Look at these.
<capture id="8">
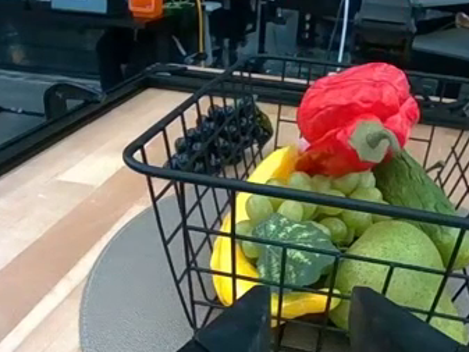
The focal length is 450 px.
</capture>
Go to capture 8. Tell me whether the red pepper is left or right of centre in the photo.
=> Right.
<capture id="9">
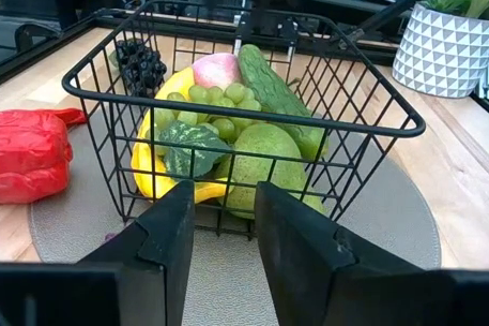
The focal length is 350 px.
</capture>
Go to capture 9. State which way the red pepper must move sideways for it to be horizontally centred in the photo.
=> Right.
